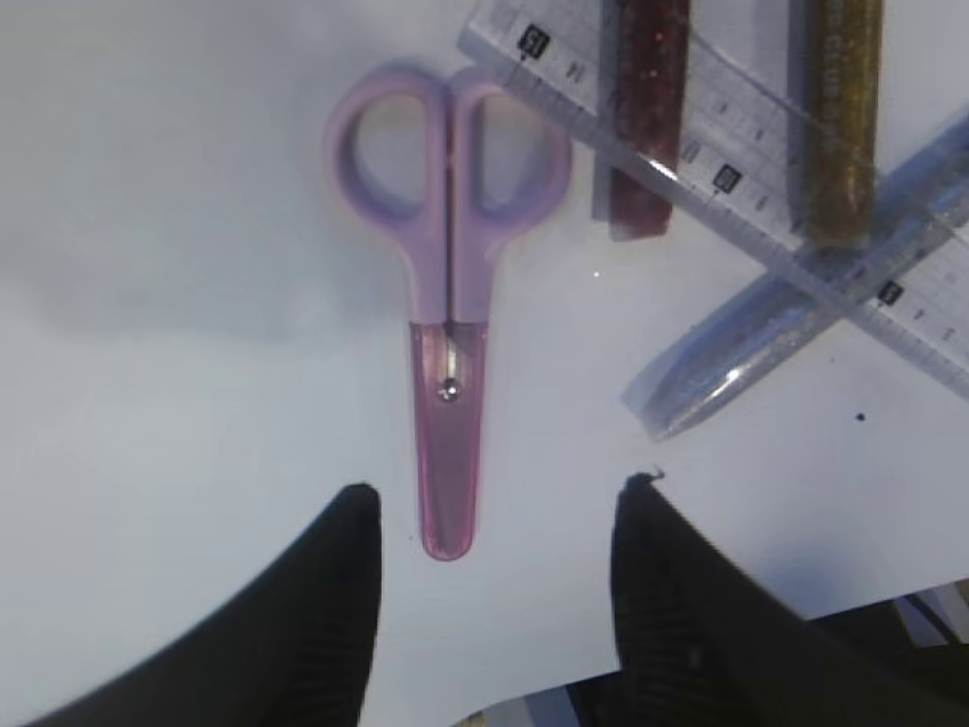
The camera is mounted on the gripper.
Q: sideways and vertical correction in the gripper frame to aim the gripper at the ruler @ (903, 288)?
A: right: 9.4 cm and up: 2.1 cm
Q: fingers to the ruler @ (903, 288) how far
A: roughly 11.8 cm
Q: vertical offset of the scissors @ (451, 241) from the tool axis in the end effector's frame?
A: up: 3.3 cm
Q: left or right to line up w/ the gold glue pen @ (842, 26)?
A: right
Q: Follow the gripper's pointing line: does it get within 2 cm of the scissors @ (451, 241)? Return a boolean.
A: false
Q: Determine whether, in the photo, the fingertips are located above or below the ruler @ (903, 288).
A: below
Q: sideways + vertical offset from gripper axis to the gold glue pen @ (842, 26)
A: right: 7.1 cm and up: 7.7 cm
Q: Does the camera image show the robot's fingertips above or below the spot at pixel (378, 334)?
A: below
